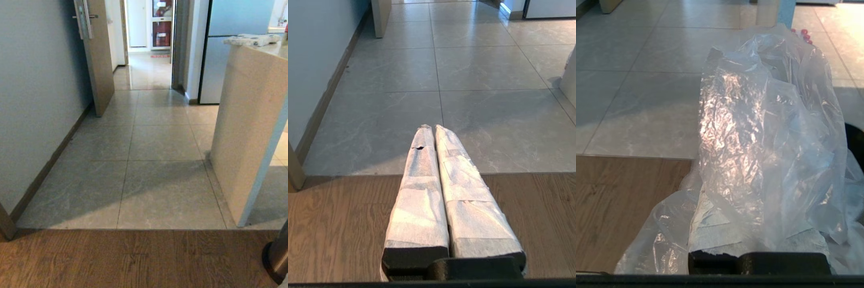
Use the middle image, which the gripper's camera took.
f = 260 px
the camera and the spot at (545, 125) more than 80 centimeters apart?

Yes.

The spot at (313, 147) and the spot at (300, 52): distance?

40 centimeters.

Let me check the distance from the spot at (545, 125) to the spot at (406, 21).

170 centimeters.

Estimate the camera's range to the spot at (401, 117).

127 centimeters.

Tell me how far into the scene the spot at (300, 52) sits, measured from the camera.

104 centimeters.

